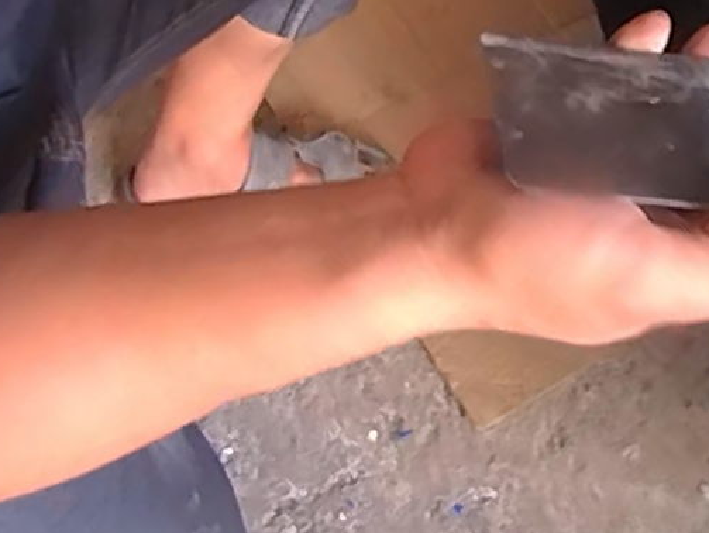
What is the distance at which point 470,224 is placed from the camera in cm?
22.8

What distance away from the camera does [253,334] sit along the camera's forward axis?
24.5 centimetres

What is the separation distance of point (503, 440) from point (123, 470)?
328 mm

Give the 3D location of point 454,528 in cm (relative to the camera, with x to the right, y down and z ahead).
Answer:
(8.2, 21.2, 67.0)

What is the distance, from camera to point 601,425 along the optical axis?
706 millimetres

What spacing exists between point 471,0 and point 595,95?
68.2cm

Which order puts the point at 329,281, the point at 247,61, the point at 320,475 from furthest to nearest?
the point at 320,475 → the point at 247,61 → the point at 329,281

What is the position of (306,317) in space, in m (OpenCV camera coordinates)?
(-0.013, 0.015, 0.240)

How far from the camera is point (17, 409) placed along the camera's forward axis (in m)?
0.26

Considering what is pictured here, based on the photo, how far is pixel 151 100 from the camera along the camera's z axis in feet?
2.84

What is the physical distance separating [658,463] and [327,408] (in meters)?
0.28

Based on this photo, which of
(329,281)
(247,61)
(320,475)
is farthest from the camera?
(320,475)

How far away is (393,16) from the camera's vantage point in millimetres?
888

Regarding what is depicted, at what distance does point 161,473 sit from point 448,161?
0.34 m

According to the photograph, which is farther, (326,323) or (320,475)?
(320,475)

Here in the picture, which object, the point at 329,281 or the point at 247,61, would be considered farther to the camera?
the point at 247,61

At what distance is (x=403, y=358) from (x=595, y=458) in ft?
0.60

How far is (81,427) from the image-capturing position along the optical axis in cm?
26.9

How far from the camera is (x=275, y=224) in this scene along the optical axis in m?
0.26

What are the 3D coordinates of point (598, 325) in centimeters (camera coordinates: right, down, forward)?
(6.6, 1.6, 22.5)

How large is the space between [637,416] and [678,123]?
51.3cm

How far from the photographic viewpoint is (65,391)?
26.1 centimetres
